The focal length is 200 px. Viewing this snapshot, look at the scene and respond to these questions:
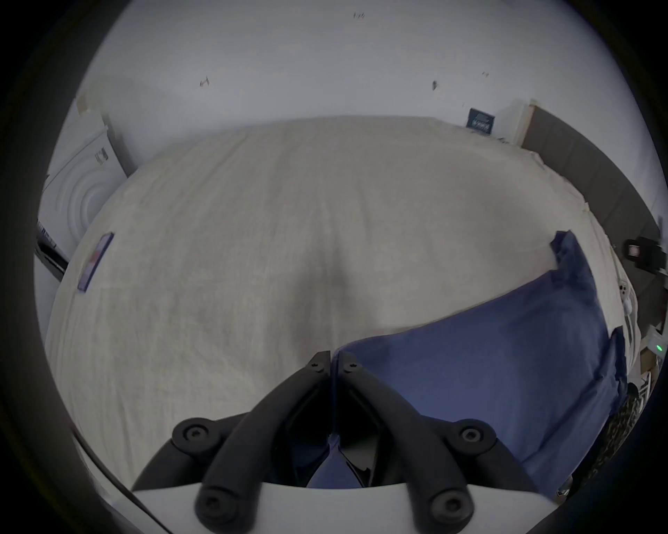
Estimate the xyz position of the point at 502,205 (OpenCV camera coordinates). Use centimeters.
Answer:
(31.8, -11.7, 27.3)

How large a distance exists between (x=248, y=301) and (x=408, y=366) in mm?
160

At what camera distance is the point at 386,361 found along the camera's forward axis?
0.488 feet

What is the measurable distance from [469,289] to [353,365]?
173 millimetres

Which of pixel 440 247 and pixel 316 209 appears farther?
pixel 316 209

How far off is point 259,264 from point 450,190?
32.4 cm

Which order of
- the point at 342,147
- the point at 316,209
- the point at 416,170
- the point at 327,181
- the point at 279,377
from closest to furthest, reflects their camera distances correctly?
the point at 279,377, the point at 316,209, the point at 327,181, the point at 416,170, the point at 342,147

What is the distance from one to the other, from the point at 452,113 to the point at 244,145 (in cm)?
92.3

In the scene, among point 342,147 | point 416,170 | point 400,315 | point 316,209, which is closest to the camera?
point 400,315

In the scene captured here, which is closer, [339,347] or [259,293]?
[339,347]

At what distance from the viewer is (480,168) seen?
1.165ft

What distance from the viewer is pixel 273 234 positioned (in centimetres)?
22.9

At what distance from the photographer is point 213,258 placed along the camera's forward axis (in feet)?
0.69

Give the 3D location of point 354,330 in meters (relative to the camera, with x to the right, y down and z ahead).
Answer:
(0.018, 0.055, 0.168)

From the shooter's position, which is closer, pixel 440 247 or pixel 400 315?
pixel 400 315

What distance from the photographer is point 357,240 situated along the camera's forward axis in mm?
223

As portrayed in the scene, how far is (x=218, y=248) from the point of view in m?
0.22

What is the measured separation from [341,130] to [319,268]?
0.47m

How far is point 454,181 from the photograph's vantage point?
0.31m

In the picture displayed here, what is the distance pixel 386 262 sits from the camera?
20.7 centimetres

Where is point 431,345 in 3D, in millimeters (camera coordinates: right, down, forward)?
(87, 70, 154)

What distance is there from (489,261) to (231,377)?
318mm

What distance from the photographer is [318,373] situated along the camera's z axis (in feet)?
0.28
